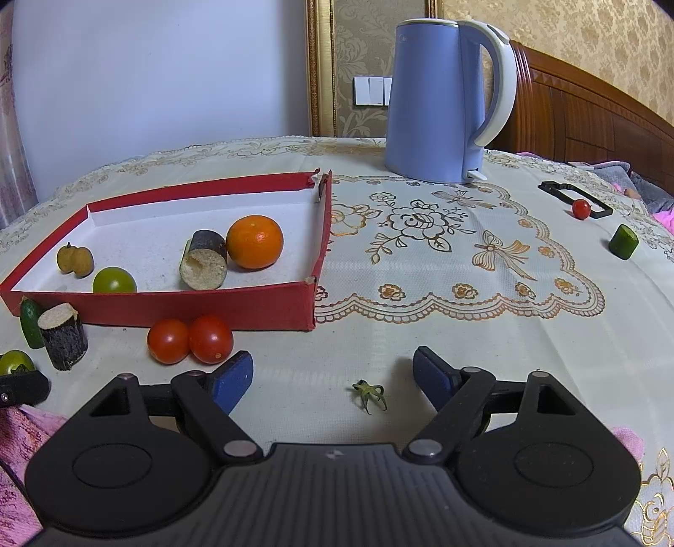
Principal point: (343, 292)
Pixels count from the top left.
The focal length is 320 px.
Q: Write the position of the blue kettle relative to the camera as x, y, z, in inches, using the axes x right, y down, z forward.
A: (5.2, -7.5, 13.8)
